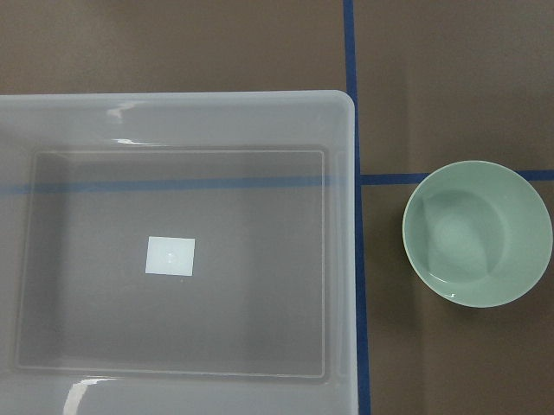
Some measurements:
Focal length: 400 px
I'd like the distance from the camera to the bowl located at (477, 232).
368 mm

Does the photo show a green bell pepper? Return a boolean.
False

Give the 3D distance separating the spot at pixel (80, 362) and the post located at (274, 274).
Not found

